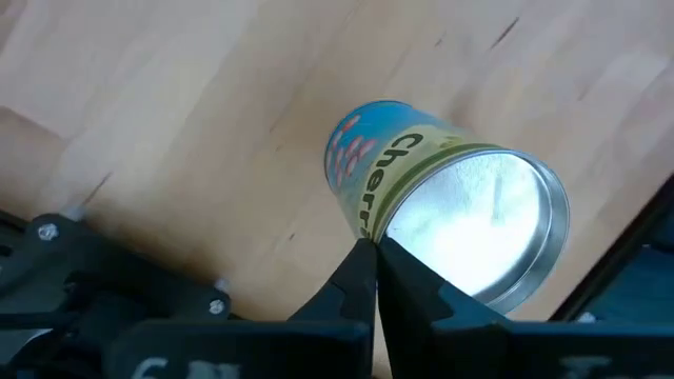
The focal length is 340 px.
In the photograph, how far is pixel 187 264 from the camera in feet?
0.80

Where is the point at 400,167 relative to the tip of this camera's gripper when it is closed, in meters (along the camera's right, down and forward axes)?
(0.010, -0.027, 0.002)

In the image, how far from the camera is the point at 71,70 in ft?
0.64

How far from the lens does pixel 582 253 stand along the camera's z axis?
32.8cm

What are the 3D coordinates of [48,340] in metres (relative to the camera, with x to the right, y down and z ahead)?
(-0.143, 0.073, 0.166)

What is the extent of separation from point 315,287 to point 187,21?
0.669 ft

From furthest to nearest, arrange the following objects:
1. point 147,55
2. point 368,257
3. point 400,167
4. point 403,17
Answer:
point 403,17
point 147,55
point 400,167
point 368,257

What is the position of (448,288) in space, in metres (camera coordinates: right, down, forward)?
(0.022, 0.020, 0.070)

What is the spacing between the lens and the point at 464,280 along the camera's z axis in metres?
0.13

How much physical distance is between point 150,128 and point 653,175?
431 mm

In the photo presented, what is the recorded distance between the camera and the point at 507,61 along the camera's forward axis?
0.25 m

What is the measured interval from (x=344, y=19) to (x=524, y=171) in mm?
159

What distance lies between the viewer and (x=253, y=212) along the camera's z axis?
243mm

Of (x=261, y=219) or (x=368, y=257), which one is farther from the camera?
(x=261, y=219)

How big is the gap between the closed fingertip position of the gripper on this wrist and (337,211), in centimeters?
14.8

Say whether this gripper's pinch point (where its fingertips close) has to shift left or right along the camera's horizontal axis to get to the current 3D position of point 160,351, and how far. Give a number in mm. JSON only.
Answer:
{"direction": "left", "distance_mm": 29}

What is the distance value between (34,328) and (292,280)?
153 mm

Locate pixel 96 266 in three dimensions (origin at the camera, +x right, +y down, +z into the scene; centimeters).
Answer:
(-14.6, 4.4, 20.2)

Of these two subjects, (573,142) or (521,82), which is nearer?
(521,82)

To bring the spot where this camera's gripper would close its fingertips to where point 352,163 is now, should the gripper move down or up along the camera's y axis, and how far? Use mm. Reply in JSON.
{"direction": "up", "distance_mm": 31}

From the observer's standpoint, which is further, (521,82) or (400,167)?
(521,82)

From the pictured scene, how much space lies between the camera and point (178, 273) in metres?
0.24

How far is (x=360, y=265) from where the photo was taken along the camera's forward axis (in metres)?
0.08

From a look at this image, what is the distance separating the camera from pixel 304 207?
25.1 cm

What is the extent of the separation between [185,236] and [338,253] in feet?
0.37

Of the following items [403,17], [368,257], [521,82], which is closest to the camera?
[368,257]

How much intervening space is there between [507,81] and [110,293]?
0.31 meters
